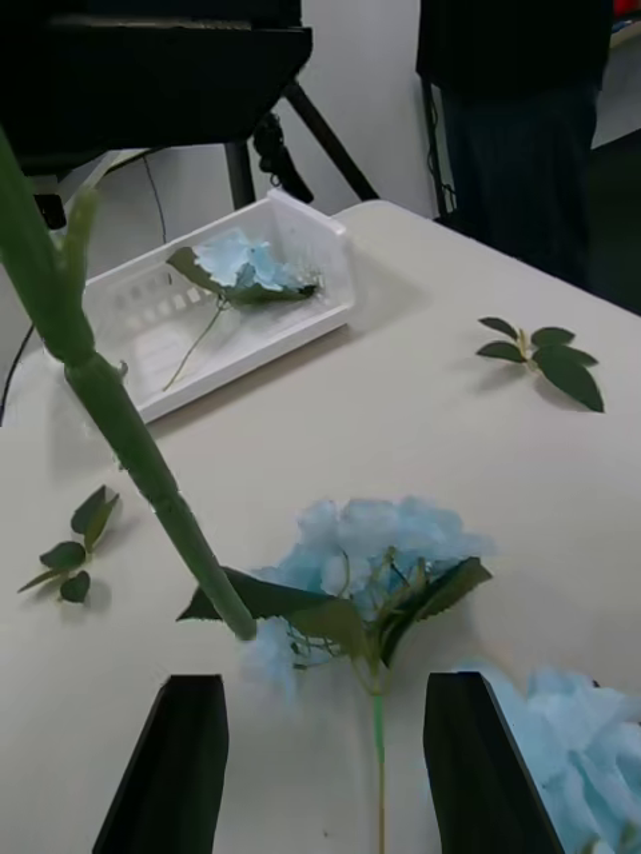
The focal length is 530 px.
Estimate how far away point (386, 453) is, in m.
0.496
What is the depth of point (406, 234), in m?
0.833
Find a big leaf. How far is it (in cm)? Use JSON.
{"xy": [450, 589], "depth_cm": 33.9}
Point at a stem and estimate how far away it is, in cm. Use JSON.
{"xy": [221, 307], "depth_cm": 79.8}
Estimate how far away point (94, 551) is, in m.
0.512
